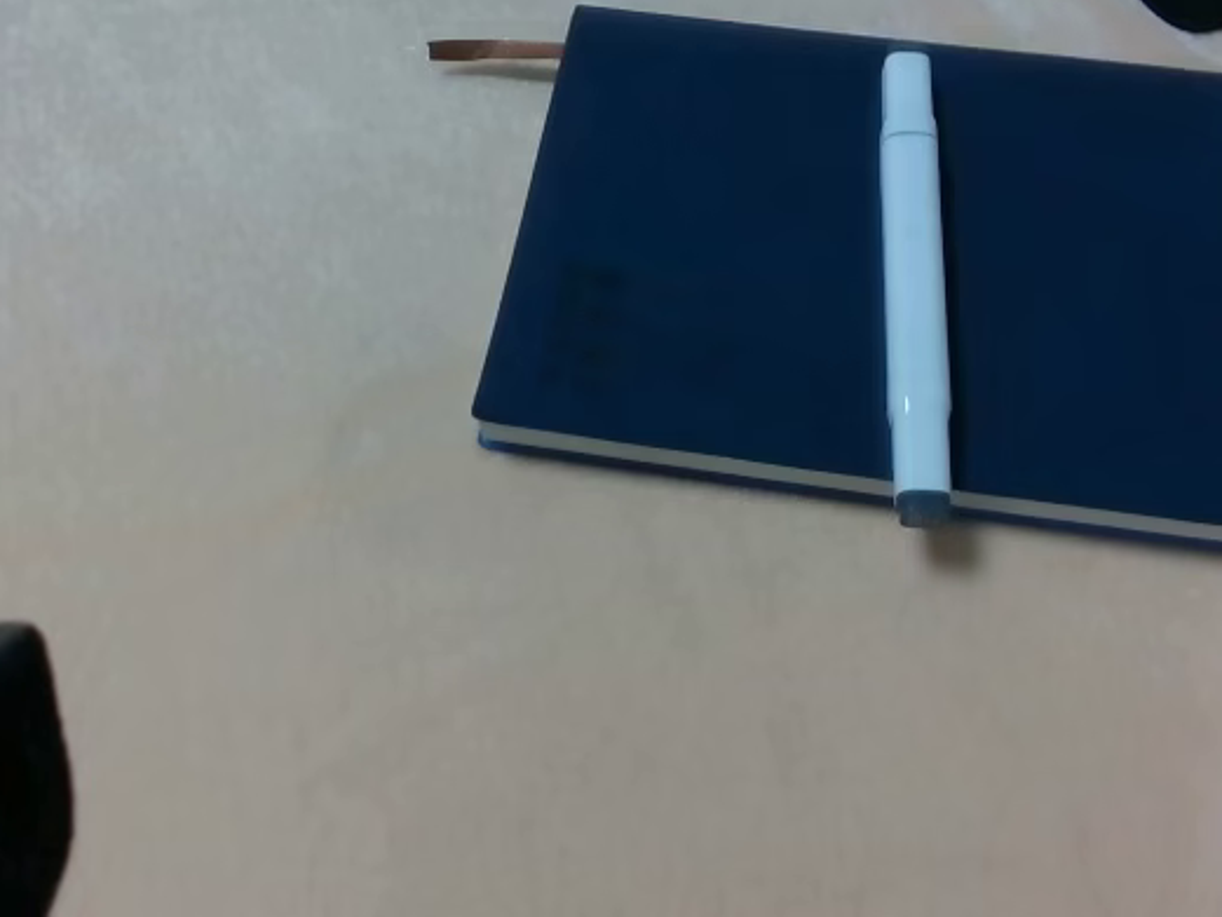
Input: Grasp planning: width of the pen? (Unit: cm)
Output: approx. 1.6 cm
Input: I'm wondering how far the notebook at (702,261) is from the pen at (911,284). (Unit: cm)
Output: approx. 5.7 cm
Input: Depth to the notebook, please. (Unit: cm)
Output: approx. 39.4 cm
